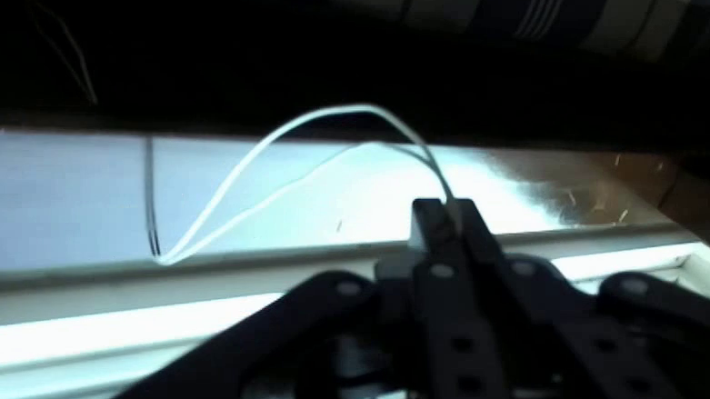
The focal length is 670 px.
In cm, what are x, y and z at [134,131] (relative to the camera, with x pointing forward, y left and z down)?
(27.3, 9.2, -2.9)

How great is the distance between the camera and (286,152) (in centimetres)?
32.3

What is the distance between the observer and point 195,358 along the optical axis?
101 millimetres

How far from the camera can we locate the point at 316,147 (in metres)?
0.332

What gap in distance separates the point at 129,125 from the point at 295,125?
0.078 m

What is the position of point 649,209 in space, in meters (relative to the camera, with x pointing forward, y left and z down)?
(0.560, -0.239, 0.008)

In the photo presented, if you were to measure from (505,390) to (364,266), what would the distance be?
371mm

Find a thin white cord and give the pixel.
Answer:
(358, 109)

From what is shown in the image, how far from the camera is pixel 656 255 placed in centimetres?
69.6

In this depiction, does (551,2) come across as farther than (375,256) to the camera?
Yes

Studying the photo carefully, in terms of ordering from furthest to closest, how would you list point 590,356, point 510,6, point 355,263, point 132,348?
point 510,6, point 355,263, point 132,348, point 590,356

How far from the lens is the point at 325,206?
1.167ft

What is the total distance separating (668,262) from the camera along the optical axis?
28.48 inches

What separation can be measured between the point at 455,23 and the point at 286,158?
1.207 feet

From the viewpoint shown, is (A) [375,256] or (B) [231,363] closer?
(B) [231,363]

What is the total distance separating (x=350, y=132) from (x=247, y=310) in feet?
0.460

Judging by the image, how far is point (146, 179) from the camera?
287 millimetres

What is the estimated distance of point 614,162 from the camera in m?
0.492
